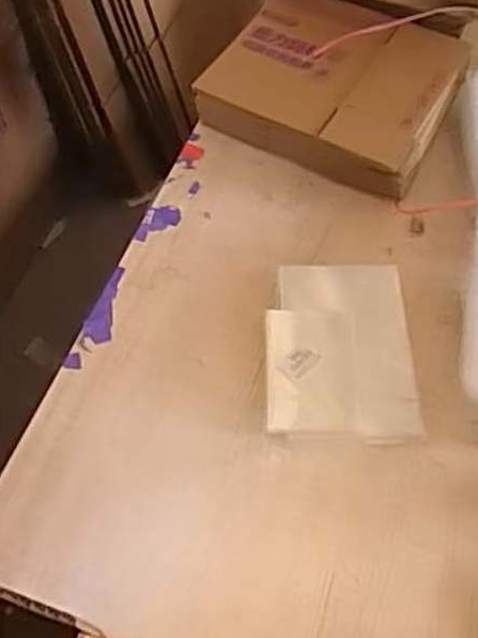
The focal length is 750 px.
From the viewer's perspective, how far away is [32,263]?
1611 mm

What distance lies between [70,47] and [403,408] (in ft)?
3.168

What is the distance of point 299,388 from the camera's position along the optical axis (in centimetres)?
62.6

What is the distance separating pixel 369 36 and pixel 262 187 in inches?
8.12

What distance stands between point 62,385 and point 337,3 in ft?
1.661

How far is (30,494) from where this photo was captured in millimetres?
604

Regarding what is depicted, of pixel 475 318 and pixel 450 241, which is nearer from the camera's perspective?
pixel 475 318

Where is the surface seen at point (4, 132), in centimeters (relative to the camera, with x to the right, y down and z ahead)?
(-40.7, -32.8, 129.8)

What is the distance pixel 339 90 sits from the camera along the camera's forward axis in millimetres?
725

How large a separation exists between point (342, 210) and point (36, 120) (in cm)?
87.0

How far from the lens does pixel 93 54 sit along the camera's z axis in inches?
51.95

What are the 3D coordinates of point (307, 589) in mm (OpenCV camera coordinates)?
(51, 191, 570)

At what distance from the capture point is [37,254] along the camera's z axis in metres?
1.621

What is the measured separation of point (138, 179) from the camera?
1.574m

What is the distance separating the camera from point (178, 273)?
27.27 inches

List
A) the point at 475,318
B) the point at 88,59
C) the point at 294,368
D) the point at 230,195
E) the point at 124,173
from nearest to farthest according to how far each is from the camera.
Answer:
1. the point at 475,318
2. the point at 294,368
3. the point at 230,195
4. the point at 88,59
5. the point at 124,173

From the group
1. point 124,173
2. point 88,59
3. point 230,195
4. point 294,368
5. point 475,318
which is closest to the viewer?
point 475,318

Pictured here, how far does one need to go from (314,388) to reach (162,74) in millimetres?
1000

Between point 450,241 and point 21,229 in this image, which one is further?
point 21,229

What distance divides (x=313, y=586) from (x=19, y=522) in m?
0.221

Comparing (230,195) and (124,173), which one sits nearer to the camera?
(230,195)

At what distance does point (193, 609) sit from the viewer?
22.40 inches

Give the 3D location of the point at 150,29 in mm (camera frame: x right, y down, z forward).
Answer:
(-169, -547, 1360)
